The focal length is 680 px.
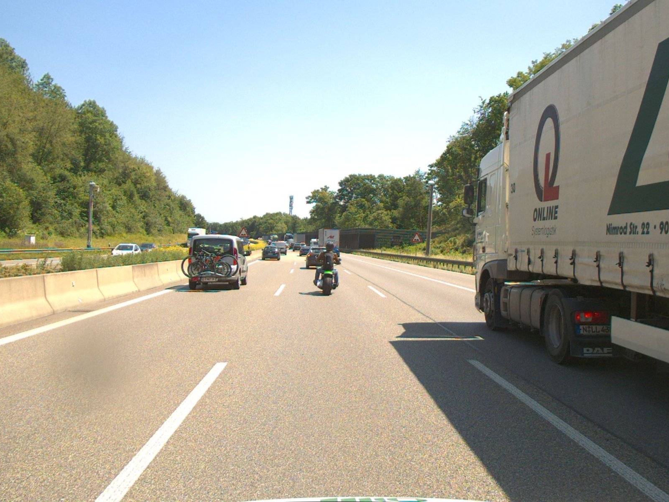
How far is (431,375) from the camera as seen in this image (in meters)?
8.09

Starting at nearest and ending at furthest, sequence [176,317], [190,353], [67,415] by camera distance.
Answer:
[67,415] < [190,353] < [176,317]

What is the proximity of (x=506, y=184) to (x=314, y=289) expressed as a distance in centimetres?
1320

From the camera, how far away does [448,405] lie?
6.59 meters

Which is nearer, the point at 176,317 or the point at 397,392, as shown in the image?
the point at 397,392

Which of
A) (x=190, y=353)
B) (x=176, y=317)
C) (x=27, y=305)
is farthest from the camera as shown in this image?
(x=176, y=317)

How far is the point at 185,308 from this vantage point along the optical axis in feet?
53.9

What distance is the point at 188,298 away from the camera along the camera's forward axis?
19682 millimetres

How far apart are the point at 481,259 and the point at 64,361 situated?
8188 mm

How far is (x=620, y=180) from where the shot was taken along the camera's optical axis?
7389 millimetres

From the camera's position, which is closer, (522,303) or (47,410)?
(47,410)

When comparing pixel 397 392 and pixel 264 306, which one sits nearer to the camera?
pixel 397 392

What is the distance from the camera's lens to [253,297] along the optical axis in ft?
66.4

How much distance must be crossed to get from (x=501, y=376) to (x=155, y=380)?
4.08 m

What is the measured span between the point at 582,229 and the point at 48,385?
21.4 feet

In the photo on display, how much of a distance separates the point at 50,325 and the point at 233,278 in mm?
9836

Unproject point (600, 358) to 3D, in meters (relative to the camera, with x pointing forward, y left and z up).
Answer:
(8.13, -3.20, -1.23)

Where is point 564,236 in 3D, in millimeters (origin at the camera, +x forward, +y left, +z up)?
(9076, -3100, 191)

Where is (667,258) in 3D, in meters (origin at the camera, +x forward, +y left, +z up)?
(6.33, -3.13, -0.07)

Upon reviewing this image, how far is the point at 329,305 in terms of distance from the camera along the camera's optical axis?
17.7 m

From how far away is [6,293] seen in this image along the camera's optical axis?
12580 millimetres

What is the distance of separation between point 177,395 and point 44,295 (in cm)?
873

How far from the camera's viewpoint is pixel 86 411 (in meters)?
6.19
